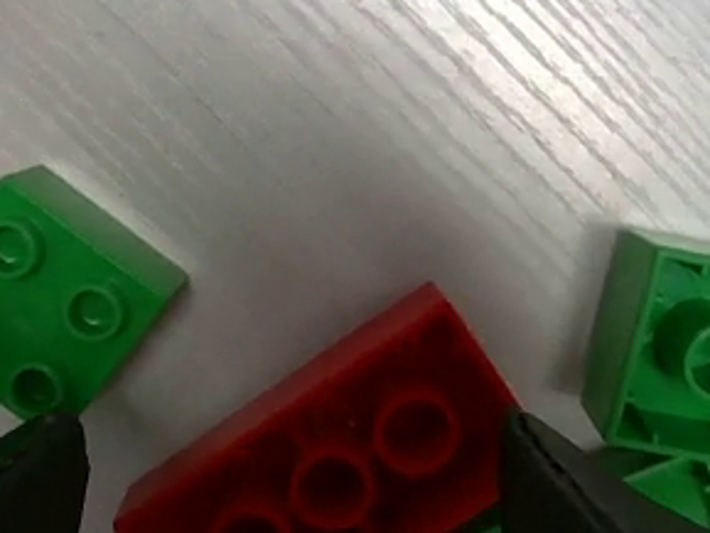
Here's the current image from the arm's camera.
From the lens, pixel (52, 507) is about 0.132 m away.
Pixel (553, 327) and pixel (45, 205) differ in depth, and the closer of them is pixel (45, 205).
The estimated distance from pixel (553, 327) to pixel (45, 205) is 0.088 m.
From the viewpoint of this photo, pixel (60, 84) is 0.162 m away.
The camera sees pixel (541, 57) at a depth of 0.161 m.
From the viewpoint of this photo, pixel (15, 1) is 0.159 m away.
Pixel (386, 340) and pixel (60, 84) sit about 0.070 m from each other.
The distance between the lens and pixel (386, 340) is 0.146 m.
